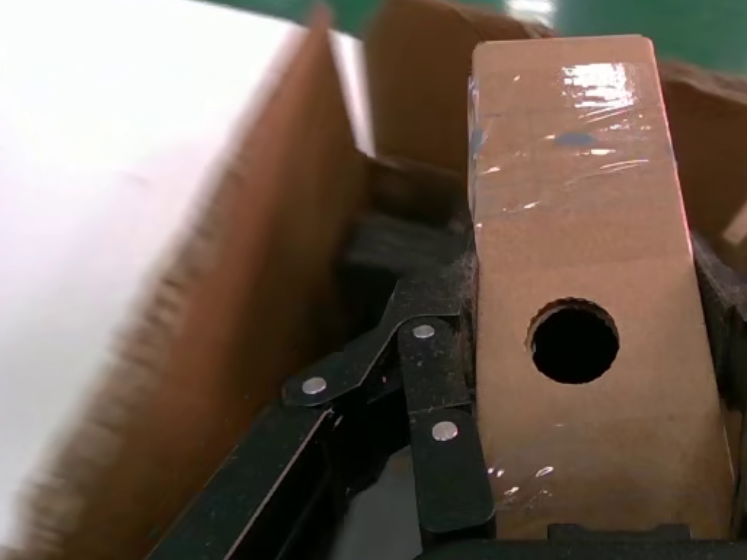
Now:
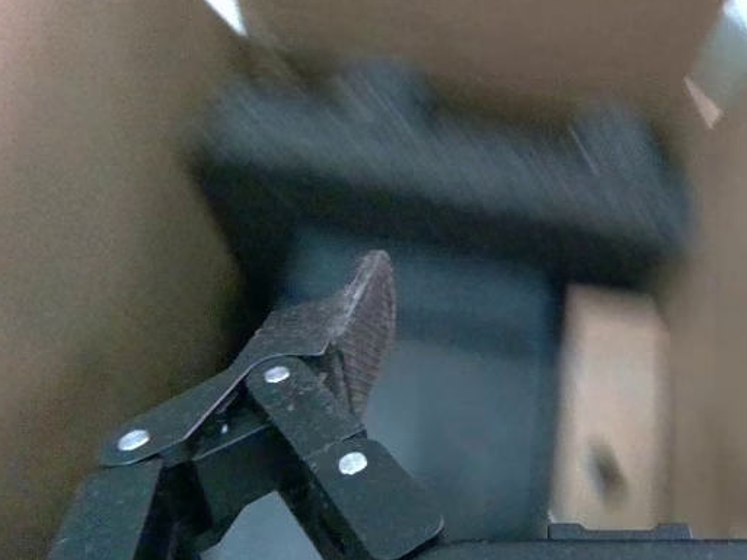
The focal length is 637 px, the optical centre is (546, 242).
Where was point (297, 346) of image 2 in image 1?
on the gripper
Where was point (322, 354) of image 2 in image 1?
on the gripper
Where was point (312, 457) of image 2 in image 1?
on the gripper
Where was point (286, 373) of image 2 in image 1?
on the gripper
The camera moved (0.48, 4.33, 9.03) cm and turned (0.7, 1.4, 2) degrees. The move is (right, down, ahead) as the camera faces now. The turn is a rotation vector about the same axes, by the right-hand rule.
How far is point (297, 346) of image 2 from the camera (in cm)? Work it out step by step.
Same point in image 1: it moves with the camera, so can't triangulate
Depth ≈ 10.9 cm
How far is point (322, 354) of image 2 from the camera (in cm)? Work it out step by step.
Same point in image 1: it moves with the camera, so can't triangulate
Depth ≈ 10.7 cm
